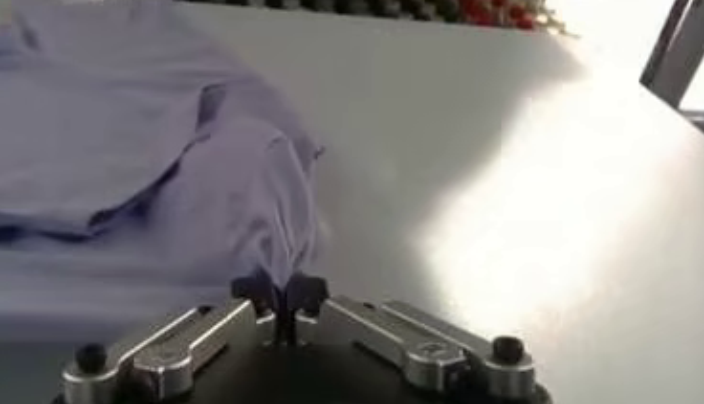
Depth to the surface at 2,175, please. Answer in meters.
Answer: Depth: 0.29m.
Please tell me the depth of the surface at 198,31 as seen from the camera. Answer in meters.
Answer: The depth is 0.47m.
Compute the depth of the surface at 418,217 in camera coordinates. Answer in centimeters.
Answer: 36cm.
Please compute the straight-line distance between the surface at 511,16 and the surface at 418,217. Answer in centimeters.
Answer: Estimated: 101cm.
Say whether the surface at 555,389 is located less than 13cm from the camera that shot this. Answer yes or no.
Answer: No
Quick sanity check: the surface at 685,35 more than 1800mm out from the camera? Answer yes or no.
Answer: No
